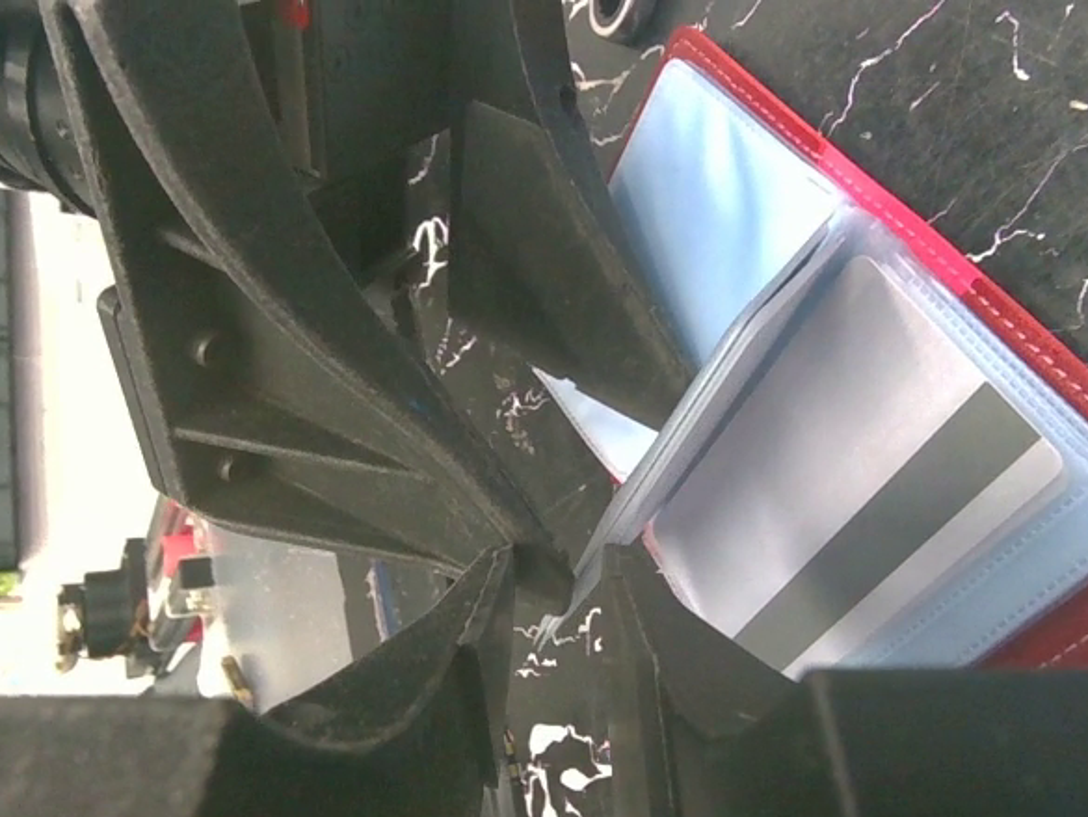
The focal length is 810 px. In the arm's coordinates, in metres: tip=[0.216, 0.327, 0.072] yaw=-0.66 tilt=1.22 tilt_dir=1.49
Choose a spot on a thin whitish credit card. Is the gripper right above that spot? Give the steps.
Thin whitish credit card: at (875, 466)
Spot straight below the gripper: (723, 545)
Gap right in the picture ≈ 0.036 m
Gap up in the picture ≈ 0.017 m
Picture right, in the arm's axes = (cos(yaw), sin(yaw)) = (cos(-0.66), sin(-0.66)) = (0.790, -0.613)
Picture up, in the arm's axes = (-sin(yaw), cos(yaw)) = (0.613, 0.790)
Move = gap right · picture right + gap up · picture up = 0.036 · (0.790, -0.613) + 0.017 · (0.613, 0.790) = (0.039, -0.009) m
New position = tip + move = (0.216, 0.327) + (0.039, -0.009) = (0.255, 0.318) m
Length of the move = √(0.039² + (-0.009)²) = 0.040 m
Lined up (within 0.02 m)? 0.040 ≥ 0.02, so no
